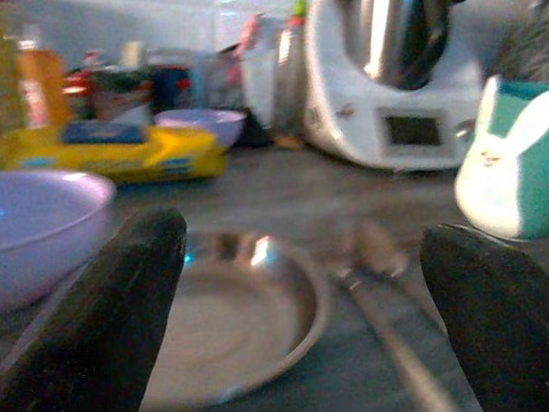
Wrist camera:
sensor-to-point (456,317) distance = 82 mm
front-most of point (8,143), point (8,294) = point (8,294)
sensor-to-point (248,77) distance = 665 mm
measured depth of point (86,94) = 547 mm
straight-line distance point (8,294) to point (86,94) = 432 mm
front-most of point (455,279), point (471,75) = point (455,279)
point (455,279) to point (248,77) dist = 641 mm
